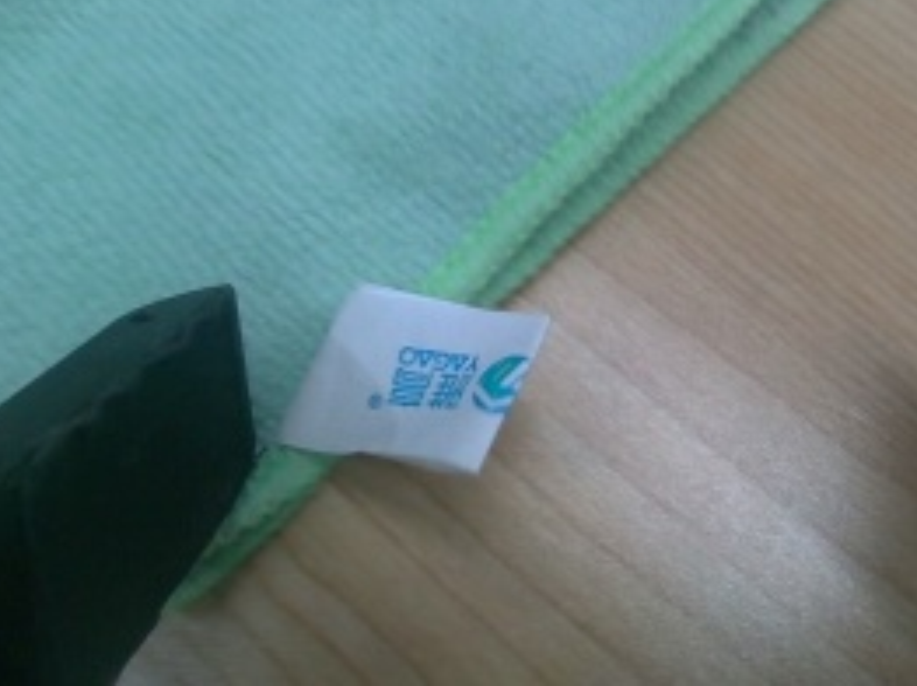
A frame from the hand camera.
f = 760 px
Input: How far should the jaws open to grab the small white care label in inches? No need to be exact. Spell it out.
Output: one inch
Input: Give me the depth of the small white care label. Give it in inches. No need to be exact. Spell it out.
Output: four inches
